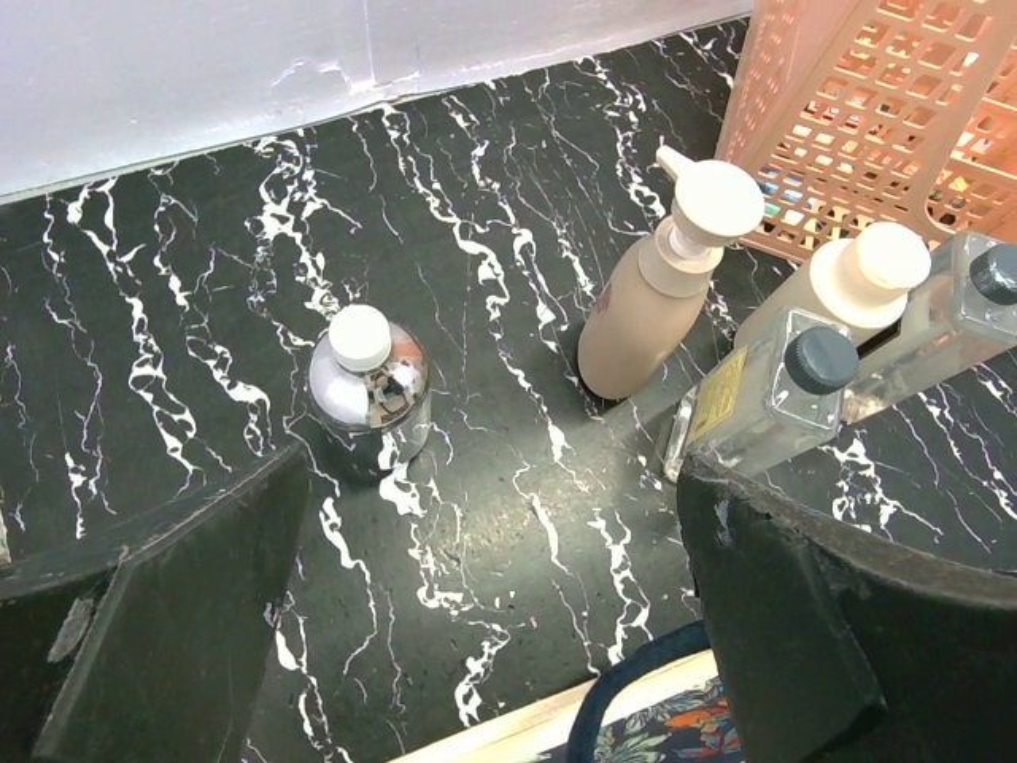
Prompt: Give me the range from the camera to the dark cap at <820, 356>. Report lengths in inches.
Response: 13 inches

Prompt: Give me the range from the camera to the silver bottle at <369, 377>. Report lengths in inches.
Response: 13 inches

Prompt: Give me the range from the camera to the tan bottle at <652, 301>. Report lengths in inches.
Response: 15 inches

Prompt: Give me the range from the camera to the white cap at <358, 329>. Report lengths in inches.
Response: 13 inches

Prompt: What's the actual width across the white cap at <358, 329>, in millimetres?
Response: 30 millimetres

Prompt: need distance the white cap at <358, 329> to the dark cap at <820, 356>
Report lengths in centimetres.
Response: 24 centimetres

